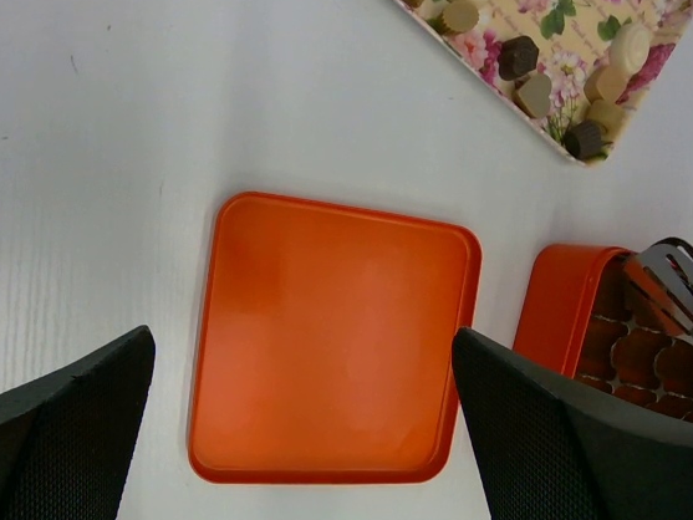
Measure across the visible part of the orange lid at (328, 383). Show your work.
Actual size ≈ 18.8 cm
Edges: (315, 482), (352, 208)
Apparent size = √((352 - 315)² + (482 - 208)²) = 276 px
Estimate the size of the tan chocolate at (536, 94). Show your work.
Actual size ≈ 2.5 cm
Edges: (524, 82), (549, 107)
Apparent size = √((549 - 524)² + (107 - 82)²) = 35 px
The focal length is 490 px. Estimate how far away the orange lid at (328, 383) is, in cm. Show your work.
Distance = focal length × actual size / apparent size = 490 × 18.8 / 276 = 33.4 cm
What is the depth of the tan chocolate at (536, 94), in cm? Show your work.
Distance = focal length × actual size / apparent size = 490 × 2.5 / 35 = 35.0 cm
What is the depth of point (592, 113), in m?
0.353
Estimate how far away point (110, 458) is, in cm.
11.6
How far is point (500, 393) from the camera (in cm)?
11.4
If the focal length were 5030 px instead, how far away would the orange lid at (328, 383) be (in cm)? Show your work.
Distance = focal length × actual size / apparent size = 5030 × 18.8 / 276 = 342.6 cm
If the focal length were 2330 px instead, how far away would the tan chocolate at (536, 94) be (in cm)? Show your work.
Distance = focal length × actual size / apparent size = 2330 × 2.5 / 35 = 166.4 cm
